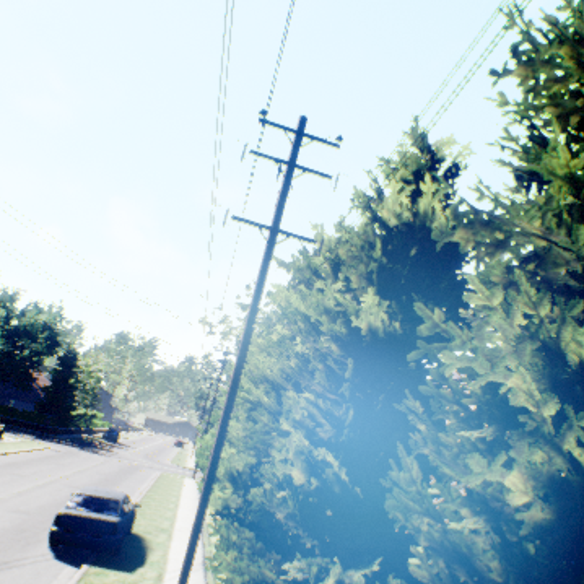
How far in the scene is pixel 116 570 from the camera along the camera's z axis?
506 inches

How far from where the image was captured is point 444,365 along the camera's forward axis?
3986 millimetres

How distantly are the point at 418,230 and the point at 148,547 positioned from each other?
43.8ft

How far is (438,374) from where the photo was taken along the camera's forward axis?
4269 millimetres

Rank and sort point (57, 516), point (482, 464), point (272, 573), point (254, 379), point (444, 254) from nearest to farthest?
point (482, 464) < point (272, 573) < point (444, 254) < point (57, 516) < point (254, 379)

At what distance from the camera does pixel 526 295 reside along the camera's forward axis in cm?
326

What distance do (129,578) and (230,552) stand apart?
657 centimetres

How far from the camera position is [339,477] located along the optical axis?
7.89 meters

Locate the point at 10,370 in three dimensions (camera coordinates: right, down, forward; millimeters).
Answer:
(-29736, 8506, 54478)

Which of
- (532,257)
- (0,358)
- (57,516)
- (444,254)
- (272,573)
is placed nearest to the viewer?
(532,257)

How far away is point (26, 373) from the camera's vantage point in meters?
54.1

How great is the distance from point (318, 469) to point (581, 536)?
5.08 metres

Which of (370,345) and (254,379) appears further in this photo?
(254,379)

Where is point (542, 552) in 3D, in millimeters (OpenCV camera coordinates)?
(1545, 1607, 3015)

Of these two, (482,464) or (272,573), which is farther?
(272,573)

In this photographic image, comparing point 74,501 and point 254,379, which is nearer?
point 74,501

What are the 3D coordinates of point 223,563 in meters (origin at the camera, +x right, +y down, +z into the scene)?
(-1.05, 4.22, 7.57)

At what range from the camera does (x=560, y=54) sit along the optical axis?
14.6 ft

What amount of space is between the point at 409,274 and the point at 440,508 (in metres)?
5.67

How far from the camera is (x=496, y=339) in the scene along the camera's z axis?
3843 mm

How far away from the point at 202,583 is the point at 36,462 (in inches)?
841

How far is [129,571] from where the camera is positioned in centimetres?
1295

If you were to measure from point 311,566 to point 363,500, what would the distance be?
157cm
